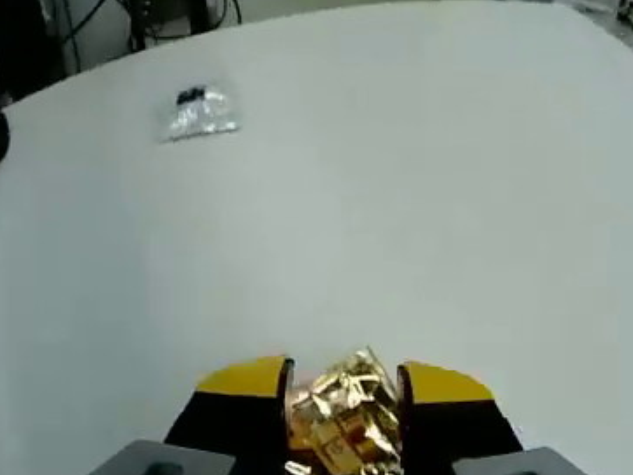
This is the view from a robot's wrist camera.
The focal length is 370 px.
Comparing how far the spot at pixel column 511, row 397 and the spot at pixel column 222, row 231 are from the camera, the farther is the spot at pixel column 222, row 231.
The spot at pixel column 228, row 247 is at a depth of 7.2in.
In this image, the depth of the spot at pixel column 544, row 416 is roughly 5.4in.
Measured point to point, the spot at pixel column 497, row 119 and the spot at pixel column 228, row 247 are 8.8in apart.
Measured from the camera, the closer of the spot at pixel column 579, row 350 and the spot at pixel column 570, row 82 is the spot at pixel column 579, row 350.
From the viewpoint of this photo, the spot at pixel column 497, row 119 is 10.1in away.
